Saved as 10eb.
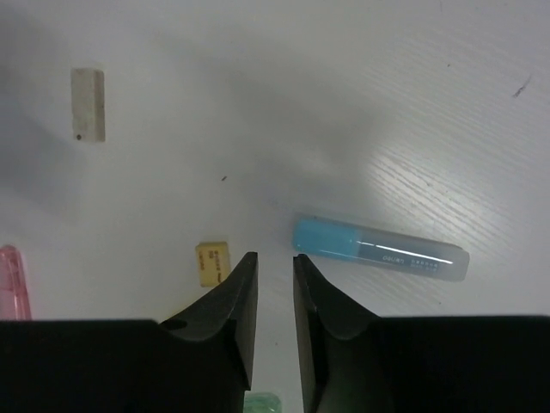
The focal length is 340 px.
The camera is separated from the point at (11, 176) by 0.292 meters.
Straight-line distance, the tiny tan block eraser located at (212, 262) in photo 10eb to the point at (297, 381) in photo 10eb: 0.119 meters.
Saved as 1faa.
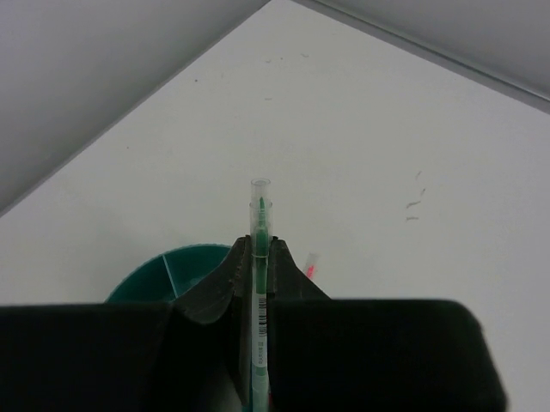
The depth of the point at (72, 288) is 0.330 meters.
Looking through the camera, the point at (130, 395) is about 0.031 meters away.
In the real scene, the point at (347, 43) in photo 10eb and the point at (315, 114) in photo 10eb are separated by 0.050 meters, point to point.
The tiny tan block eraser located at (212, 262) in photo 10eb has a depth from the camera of 0.256 meters.
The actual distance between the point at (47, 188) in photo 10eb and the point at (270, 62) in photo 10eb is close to 0.216 meters.
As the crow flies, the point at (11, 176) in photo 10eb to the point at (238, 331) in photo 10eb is 0.325 meters.
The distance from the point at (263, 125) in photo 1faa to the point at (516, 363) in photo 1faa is 0.355 meters.
